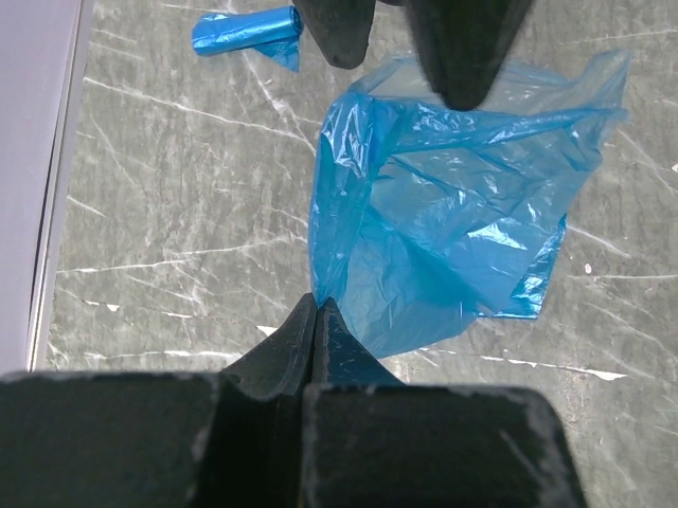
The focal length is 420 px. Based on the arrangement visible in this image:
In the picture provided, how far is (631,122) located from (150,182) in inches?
18.87

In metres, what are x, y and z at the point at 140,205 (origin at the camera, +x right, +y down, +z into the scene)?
(-0.226, -0.058, 0.474)

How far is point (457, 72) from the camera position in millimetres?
93

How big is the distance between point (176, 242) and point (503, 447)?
0.467m

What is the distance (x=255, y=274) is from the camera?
1.402 feet

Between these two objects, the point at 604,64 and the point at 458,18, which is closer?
the point at 458,18

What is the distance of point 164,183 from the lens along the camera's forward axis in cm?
46.7

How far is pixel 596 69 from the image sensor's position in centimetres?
34.7

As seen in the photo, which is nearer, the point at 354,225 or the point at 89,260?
the point at 354,225

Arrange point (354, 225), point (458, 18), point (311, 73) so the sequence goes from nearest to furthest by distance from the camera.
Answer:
point (458, 18) → point (354, 225) → point (311, 73)

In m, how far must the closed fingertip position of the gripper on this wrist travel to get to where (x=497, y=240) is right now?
0.098

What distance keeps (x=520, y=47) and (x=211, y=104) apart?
1.047ft

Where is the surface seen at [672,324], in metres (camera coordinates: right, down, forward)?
(0.266, 0.054, 0.327)

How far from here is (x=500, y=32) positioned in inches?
3.58

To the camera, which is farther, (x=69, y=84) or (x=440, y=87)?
(x=69, y=84)

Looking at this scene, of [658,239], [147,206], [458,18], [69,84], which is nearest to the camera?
[458,18]

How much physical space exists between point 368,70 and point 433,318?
29.4 cm

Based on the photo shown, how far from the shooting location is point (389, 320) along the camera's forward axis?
0.633ft

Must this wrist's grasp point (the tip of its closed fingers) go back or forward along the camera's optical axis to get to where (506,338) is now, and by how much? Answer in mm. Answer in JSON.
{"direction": "forward", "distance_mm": 209}

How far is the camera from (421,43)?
0.094m

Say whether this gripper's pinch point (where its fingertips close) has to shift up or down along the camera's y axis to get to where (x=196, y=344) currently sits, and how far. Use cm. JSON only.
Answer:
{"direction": "down", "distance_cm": 7.6}

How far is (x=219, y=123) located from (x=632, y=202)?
0.404 m

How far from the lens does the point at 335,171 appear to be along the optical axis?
141 millimetres

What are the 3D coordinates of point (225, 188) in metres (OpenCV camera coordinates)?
(-0.121, -0.073, 0.445)

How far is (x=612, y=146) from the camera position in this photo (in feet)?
1.140

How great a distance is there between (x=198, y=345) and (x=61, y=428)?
43.4cm

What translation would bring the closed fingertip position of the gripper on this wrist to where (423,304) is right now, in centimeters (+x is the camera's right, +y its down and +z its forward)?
(4.8, 0.6, 5.7)
